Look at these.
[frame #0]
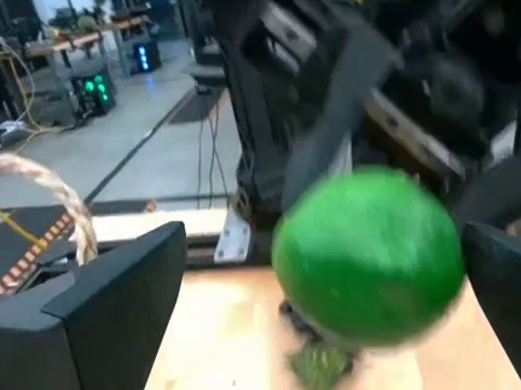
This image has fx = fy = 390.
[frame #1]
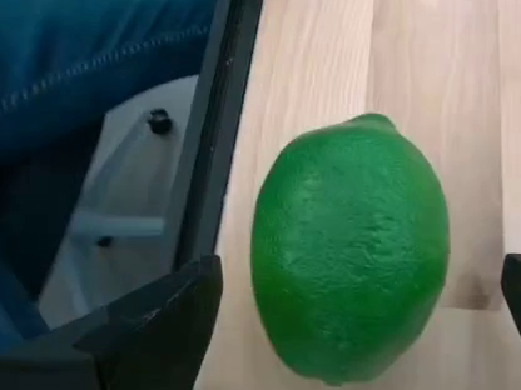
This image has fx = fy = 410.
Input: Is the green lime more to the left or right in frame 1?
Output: right
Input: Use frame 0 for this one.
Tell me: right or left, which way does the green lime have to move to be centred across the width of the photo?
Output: left
